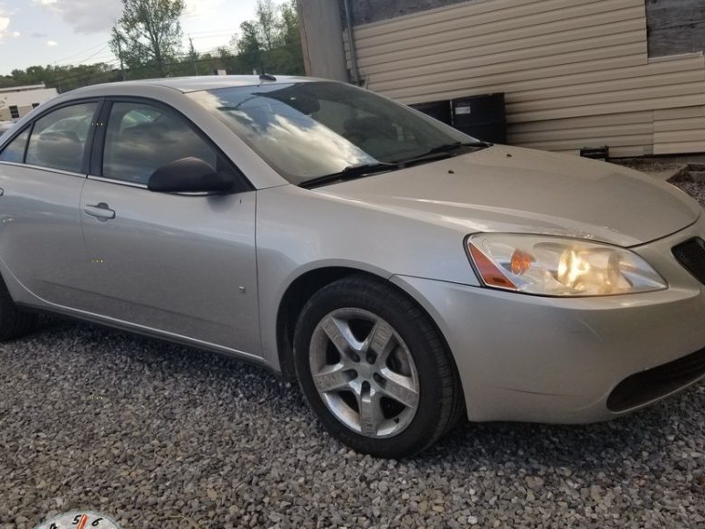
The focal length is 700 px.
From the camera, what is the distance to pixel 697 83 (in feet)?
26.6

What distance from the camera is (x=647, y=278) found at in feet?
7.96

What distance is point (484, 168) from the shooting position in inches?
128

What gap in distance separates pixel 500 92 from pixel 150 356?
22.3 feet

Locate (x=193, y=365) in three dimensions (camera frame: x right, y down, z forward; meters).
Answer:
(-0.89, 0.57, 3.91)

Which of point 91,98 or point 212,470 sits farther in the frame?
point 91,98

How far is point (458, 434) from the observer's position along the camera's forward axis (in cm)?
294

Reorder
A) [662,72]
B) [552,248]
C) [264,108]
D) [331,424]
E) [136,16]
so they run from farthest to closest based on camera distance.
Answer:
[136,16], [662,72], [264,108], [331,424], [552,248]

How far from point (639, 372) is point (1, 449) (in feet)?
8.95

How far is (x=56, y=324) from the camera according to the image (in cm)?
488

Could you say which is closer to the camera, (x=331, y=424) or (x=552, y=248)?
(x=552, y=248)

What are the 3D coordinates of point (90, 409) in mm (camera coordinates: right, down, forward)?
(-1312, 728, 3500)

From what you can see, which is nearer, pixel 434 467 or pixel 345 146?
pixel 434 467

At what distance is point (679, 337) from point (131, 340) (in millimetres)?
3257

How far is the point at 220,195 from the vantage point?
310 centimetres

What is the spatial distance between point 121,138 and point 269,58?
173 feet

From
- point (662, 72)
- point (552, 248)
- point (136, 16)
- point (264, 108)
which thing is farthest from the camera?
point (136, 16)

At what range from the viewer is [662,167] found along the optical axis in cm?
838

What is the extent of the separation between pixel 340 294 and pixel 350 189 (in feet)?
1.57

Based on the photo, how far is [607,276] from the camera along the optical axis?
2.39 m

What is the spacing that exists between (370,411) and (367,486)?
286 mm

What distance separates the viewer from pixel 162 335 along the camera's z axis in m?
3.49

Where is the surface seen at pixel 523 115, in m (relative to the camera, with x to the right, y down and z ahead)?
(2.32, -2.02, 9.54)
